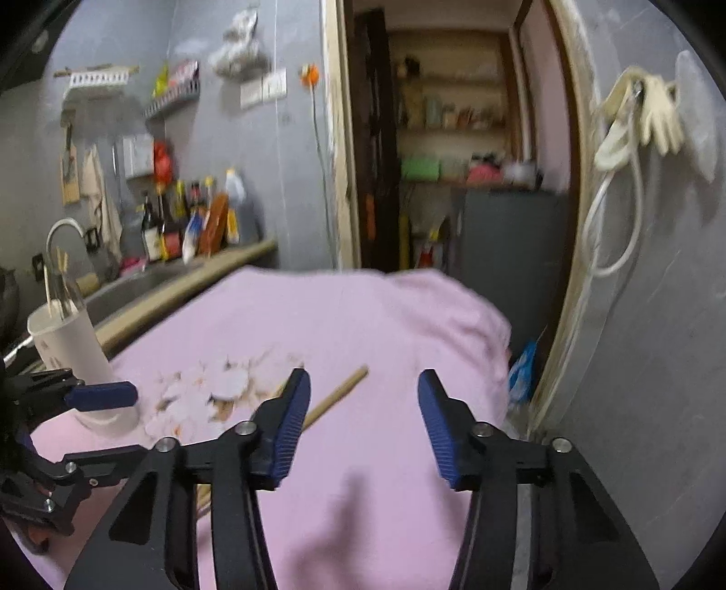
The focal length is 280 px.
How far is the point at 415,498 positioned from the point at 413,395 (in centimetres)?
9.8

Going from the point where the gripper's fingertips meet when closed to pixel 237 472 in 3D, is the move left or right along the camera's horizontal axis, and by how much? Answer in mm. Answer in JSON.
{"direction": "left", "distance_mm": 33}

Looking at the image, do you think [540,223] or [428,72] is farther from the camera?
[428,72]

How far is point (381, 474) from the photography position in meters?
0.165

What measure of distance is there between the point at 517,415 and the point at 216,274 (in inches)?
46.67

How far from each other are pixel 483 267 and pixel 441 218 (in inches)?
38.13

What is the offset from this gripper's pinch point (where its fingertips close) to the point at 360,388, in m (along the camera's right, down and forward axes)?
(-0.001, 0.042, 0.120)

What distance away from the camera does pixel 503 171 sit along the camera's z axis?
115.8cm

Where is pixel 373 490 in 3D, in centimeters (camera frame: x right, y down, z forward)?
(0.9, 12.3, 15.4)

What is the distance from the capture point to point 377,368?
0.271 metres

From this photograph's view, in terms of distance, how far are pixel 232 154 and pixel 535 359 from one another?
1371 millimetres

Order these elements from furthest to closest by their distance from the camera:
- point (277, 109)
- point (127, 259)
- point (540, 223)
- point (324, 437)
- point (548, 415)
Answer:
1. point (540, 223)
2. point (548, 415)
3. point (127, 259)
4. point (277, 109)
5. point (324, 437)

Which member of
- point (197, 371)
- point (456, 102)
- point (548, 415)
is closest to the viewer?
point (197, 371)

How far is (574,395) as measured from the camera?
0.740m

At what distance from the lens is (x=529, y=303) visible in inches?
40.76

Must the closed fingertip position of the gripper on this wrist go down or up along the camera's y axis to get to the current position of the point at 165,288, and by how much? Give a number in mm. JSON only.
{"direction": "up", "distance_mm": 69}

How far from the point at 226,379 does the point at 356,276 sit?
0.885ft

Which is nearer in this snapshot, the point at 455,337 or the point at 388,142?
the point at 455,337

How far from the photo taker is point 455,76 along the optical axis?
1.367 m

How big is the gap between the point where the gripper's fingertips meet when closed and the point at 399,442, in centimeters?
9.5

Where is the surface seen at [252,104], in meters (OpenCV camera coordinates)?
(-0.333, -0.616, 0.656)

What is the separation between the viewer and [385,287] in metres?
0.405

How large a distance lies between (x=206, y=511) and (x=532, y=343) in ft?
4.169

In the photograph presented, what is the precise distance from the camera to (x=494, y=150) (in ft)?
5.118

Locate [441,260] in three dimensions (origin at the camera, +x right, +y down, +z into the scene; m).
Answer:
(0.516, -0.271, 1.713)

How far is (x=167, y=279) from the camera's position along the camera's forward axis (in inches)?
27.83

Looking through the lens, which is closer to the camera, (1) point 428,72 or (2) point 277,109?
(2) point 277,109
